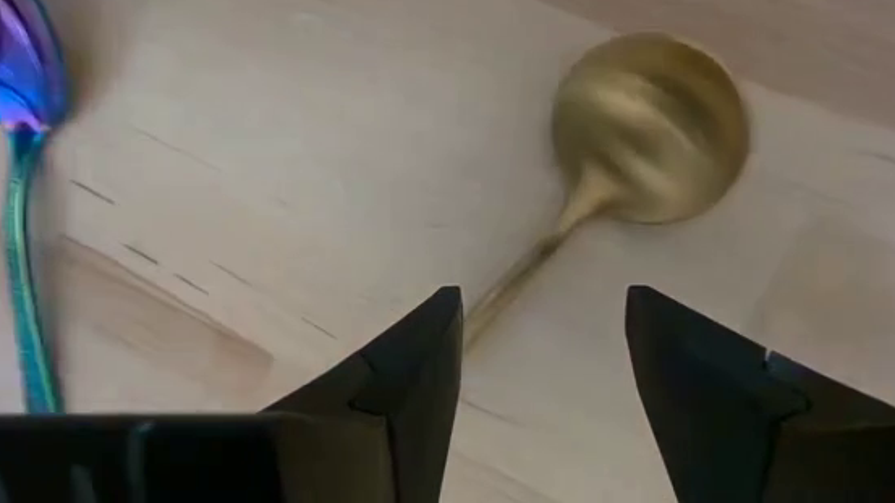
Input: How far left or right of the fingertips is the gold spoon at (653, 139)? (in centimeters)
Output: right: 2.1 centimeters
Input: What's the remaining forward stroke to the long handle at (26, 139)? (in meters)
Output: about 0.046 meters
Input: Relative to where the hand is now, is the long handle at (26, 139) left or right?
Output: left
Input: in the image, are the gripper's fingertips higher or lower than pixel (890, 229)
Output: lower
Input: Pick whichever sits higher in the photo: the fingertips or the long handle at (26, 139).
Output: the long handle at (26, 139)
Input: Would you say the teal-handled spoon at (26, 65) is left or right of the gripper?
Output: left
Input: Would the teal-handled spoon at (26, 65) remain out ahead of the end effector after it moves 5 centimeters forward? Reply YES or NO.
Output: NO
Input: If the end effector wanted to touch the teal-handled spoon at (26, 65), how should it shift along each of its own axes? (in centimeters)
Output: left: 12.9 centimeters / up: 4.5 centimeters / forward: 3.8 centimeters
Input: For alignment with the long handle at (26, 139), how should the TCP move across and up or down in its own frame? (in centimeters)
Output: left: 14.2 centimeters / up: 2.4 centimeters
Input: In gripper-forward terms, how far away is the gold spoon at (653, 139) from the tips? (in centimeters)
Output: about 1.4 centimeters
